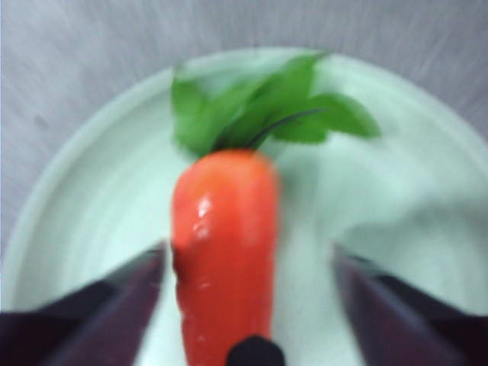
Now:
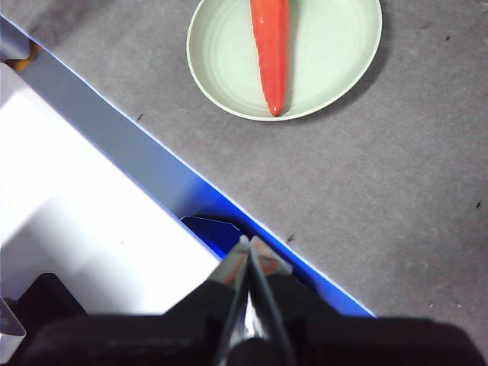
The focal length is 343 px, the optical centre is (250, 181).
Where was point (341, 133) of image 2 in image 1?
out of view
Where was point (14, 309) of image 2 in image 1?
out of view
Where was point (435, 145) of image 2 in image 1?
out of view
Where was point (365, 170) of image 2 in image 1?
out of view
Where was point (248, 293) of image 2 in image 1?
on the gripper
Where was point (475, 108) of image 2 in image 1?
out of view
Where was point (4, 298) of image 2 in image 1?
out of view
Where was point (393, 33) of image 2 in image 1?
out of view
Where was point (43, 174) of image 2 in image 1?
out of view
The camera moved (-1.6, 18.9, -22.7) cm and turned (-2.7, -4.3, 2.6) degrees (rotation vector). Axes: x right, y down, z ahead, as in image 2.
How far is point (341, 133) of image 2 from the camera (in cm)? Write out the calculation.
Same point in image 1: out of view, so can't triangulate
Estimated depth ~ 33.7 cm
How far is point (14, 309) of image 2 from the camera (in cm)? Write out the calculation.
Same point in image 1: out of view, so can't triangulate
Estimated depth ~ 37.1 cm
